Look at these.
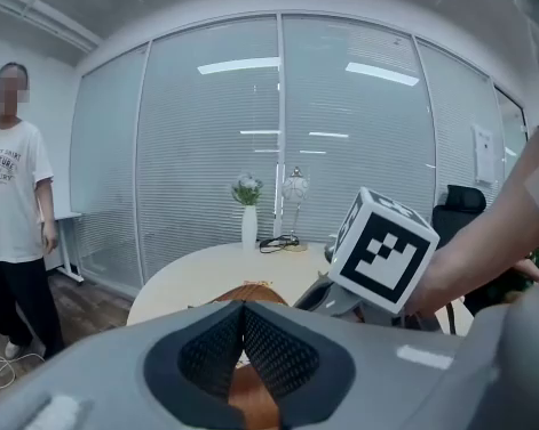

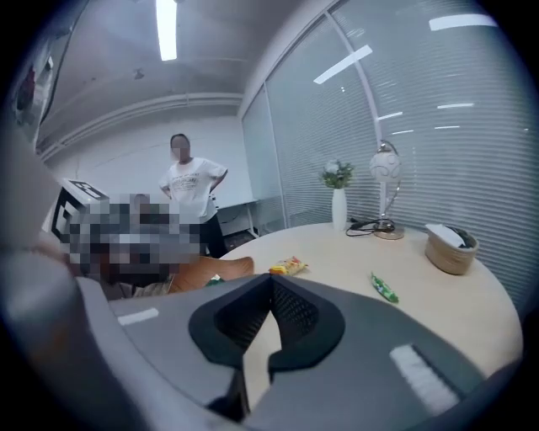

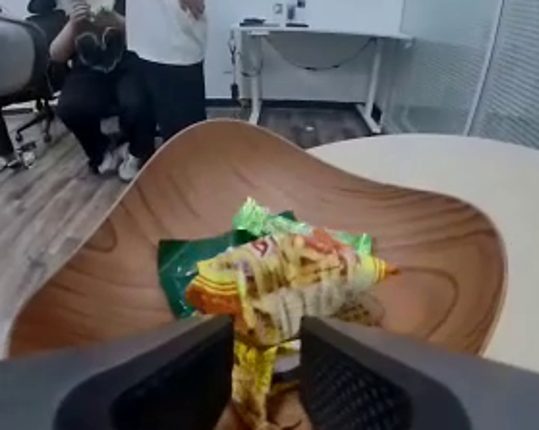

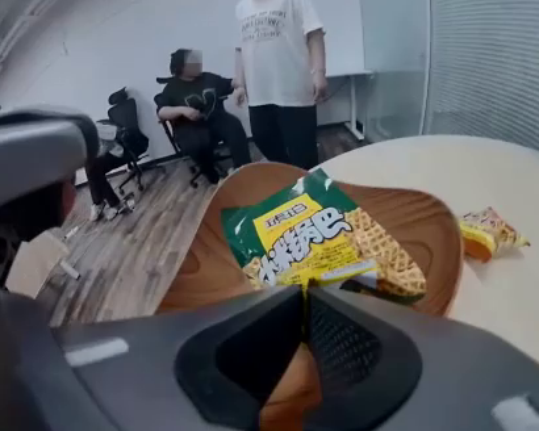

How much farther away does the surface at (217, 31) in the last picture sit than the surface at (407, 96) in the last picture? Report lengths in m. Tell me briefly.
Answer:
The gap is 0.54 m.
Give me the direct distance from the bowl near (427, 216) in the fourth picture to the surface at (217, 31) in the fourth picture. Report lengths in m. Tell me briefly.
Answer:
Around 2.48 m.
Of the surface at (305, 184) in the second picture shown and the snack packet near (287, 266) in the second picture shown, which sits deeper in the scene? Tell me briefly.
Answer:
The surface at (305, 184) in the second picture shown.
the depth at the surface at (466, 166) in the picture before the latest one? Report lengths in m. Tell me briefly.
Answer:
Depth: 0.37 m.
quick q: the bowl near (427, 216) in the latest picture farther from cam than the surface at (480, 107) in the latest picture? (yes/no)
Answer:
No.
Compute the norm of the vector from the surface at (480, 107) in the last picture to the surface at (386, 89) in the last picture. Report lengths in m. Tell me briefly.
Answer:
About 0.98 m, straight-line.
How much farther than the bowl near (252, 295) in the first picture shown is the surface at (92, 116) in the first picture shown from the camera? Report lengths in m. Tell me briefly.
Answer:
About 0.71 m further away.
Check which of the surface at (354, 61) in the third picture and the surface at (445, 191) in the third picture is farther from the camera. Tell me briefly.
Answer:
The farther one is the surface at (354, 61) in the third picture.
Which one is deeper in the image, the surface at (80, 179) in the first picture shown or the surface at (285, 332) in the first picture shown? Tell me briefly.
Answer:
The surface at (80, 179) in the first picture shown, I'd say.
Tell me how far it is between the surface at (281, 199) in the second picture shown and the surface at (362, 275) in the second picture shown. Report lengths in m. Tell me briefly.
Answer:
I get 1.33 m.
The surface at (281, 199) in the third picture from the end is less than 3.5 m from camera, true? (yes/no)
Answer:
Yes.
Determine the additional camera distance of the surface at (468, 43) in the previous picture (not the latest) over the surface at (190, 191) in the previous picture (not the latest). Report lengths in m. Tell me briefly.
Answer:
Depth difference is 0.81 m.
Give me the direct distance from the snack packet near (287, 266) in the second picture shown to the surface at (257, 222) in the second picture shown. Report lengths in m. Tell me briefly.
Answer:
The distance is about 2.21 m.
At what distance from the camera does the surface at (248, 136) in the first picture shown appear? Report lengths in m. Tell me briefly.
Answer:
The depth is 1.01 m.
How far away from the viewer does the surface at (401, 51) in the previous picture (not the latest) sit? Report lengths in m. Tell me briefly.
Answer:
It's 1.77 m away.
